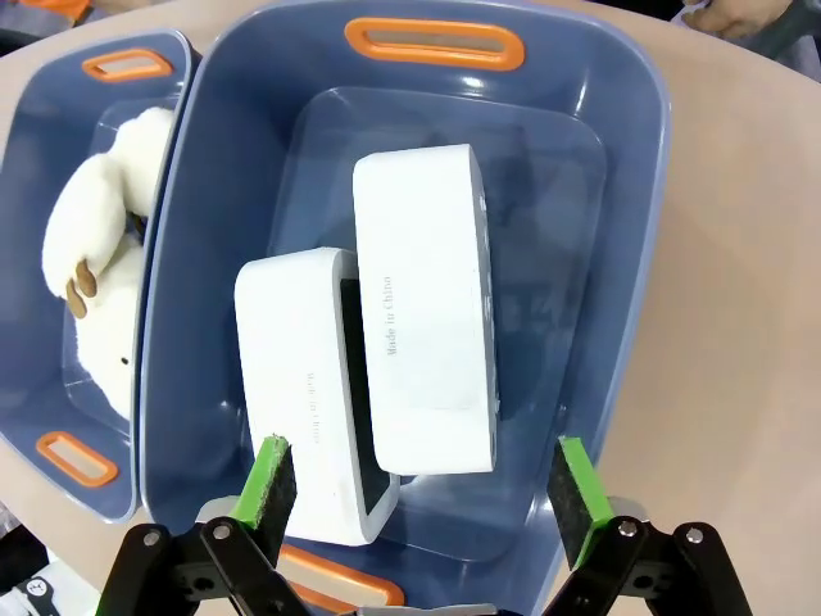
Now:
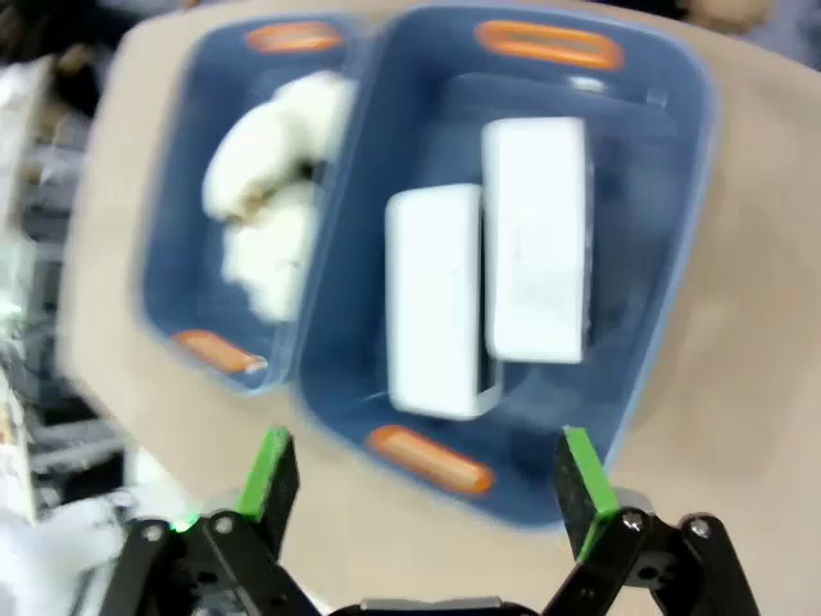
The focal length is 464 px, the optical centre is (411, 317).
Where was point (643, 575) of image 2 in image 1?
on the gripper
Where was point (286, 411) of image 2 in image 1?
hidden
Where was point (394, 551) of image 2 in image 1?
out of view
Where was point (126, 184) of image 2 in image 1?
out of view
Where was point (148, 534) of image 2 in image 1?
on the gripper
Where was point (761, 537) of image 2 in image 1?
hidden
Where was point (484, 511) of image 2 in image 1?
out of view
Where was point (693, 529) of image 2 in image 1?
on the gripper
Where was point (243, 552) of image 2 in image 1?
on the gripper
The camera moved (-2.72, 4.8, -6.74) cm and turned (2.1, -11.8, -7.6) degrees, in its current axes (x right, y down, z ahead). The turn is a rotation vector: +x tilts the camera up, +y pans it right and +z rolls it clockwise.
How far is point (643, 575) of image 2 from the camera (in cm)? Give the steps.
Same point in image 1: it moves with the camera, so can't triangulate
Depth by eye ≈ 9.1 cm
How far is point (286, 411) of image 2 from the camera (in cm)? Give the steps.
Same point in image 1: hidden, so can't triangulate
Depth by eye ≈ 42.6 cm
